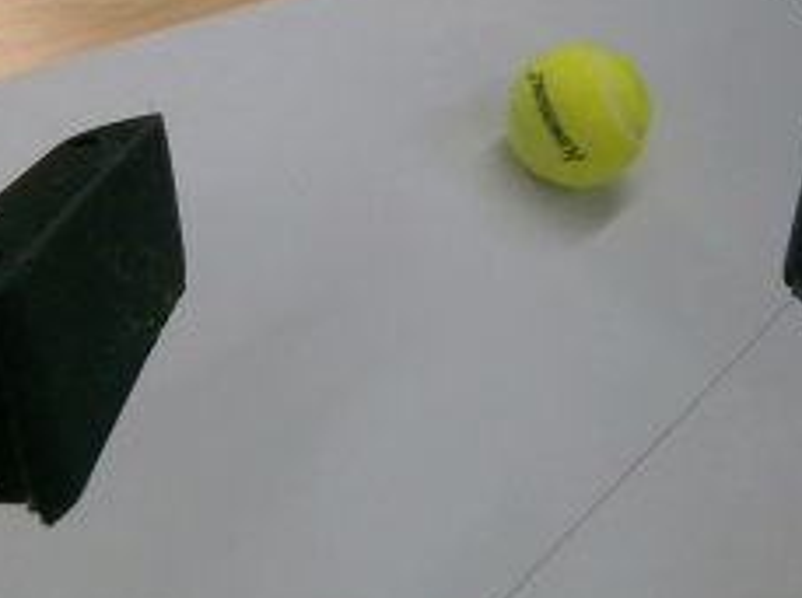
Please report the distance between the lens and the ball at pixel (576, 117). Reply in plain English.
It's roughly 327mm from the lens.
I'm curious how wide the ball at pixel (576, 117) is. Reply in plain English.
It measures about 60mm.
